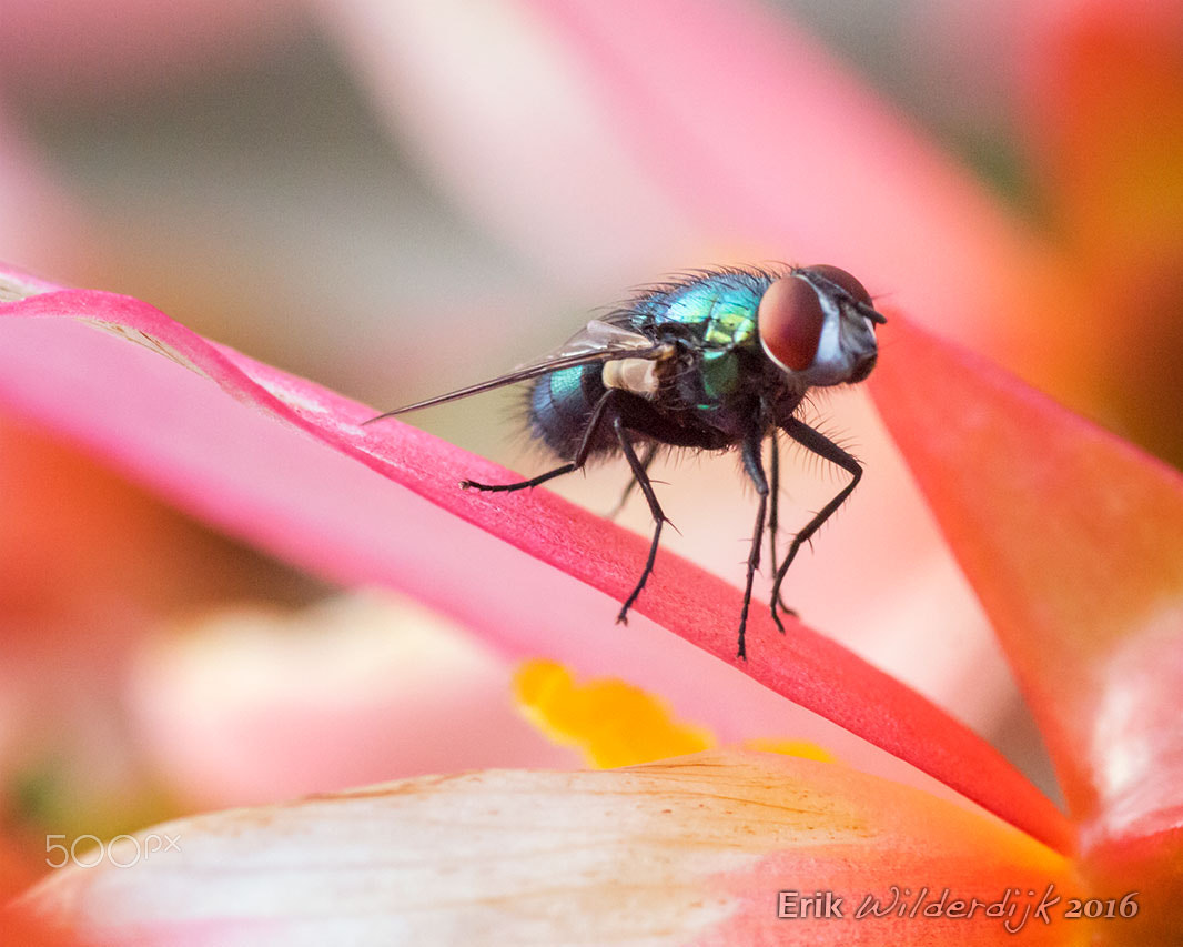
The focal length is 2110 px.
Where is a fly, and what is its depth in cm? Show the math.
Pixel: (703, 386)
Edges: (365, 422), (873, 343)
Span in pixels = √((873 - 365)² + (422 - 343)²) = 514 px
Real span ≈ 1.2 cm
Distance from the camera = focal length × real span / span in pixels = 2110 × 1.2 / 514 = 4.9 cm
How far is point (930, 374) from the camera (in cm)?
4.6
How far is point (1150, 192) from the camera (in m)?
0.066
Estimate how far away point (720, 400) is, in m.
0.049
